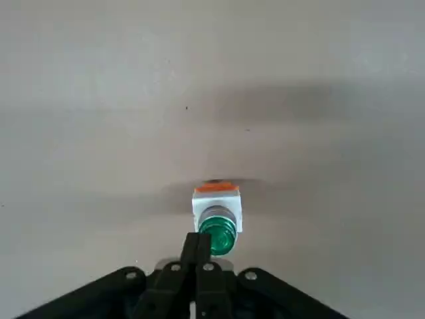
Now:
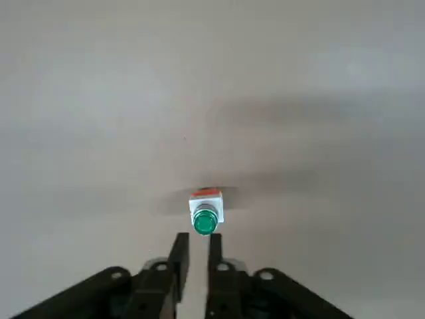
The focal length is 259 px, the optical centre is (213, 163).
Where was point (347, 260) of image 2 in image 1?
[403, 282]
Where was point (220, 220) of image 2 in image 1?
[238, 231]
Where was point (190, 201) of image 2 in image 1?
[194, 201]
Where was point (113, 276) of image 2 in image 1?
on the gripper
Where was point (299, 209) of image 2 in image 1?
[343, 213]
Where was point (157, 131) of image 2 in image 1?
[147, 98]
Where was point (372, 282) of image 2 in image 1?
out of view
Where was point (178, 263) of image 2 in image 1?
on the gripper
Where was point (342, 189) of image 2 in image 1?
[407, 186]
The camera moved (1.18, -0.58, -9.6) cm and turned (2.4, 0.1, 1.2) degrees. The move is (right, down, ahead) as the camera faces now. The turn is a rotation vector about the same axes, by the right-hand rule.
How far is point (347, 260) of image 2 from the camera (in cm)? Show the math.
Same point in image 1: (403, 282)
Lens distortion: small
With the camera's turn undone = (403, 282) rotated by (-2.4, -0.1, -1.2) degrees = (409, 291)
Parallax in x = 409 - 347 = 62 px
Pixels from centre = 409 - 213 = 196 px
Depth = (focal length * move right - pixels from centre * move ahead) / parallax = (259 * 1.18 - 196 * (-9.6)) / 62 = (305.62 - (-1881.6)) / 62 = 2187.22 / 62 = 35.3 cm
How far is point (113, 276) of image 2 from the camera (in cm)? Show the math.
Same point in image 1: it moves with the camera, so can't triangulate
Depth ~ 10.3 cm
